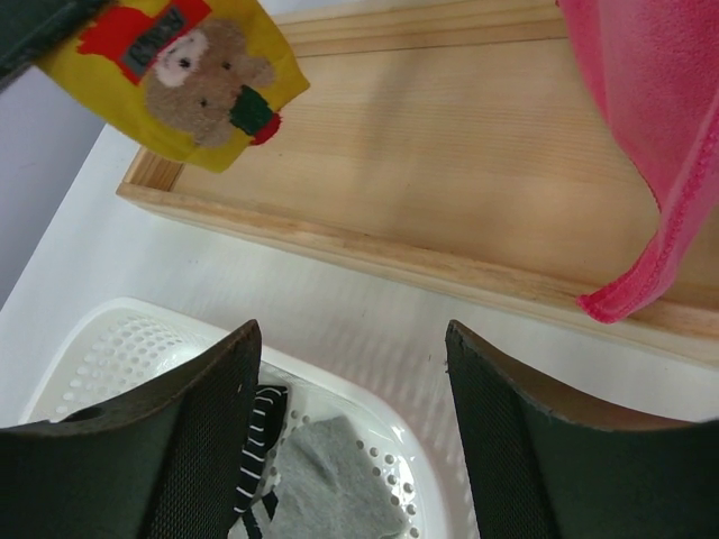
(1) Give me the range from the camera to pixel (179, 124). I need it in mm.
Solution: about 173 millimetres
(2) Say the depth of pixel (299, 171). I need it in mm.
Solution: about 426 millimetres
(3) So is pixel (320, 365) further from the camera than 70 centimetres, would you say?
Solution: nope
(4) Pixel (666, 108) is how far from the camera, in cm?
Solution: about 17.1 centimetres
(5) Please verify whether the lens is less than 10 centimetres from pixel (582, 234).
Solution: nope
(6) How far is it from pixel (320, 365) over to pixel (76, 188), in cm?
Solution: about 54.6 centimetres
